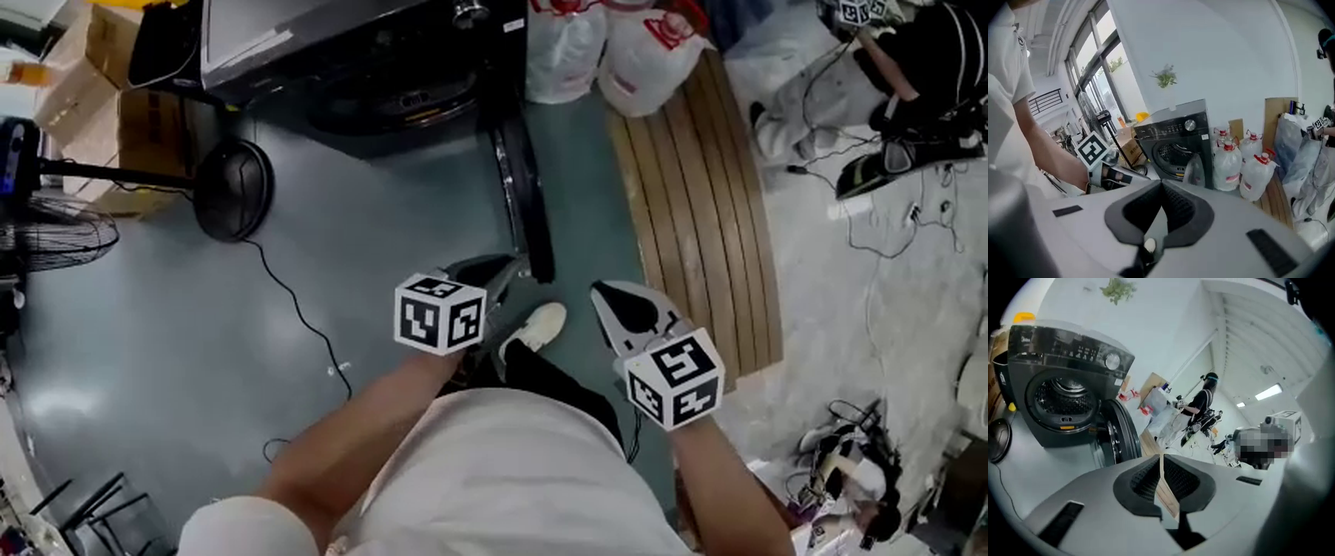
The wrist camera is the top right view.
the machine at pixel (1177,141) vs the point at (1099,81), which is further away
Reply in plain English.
Probably the point at (1099,81).
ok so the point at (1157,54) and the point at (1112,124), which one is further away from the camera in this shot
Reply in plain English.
The point at (1112,124).
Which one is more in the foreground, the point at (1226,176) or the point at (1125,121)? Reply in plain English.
the point at (1226,176)
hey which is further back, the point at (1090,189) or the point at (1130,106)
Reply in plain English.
The farther one is the point at (1130,106).
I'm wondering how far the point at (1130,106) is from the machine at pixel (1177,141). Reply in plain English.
Roughly 1.72 m in a straight line.
